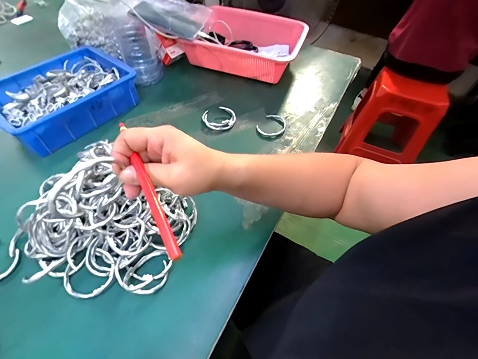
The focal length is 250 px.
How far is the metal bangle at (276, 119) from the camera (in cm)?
52.1
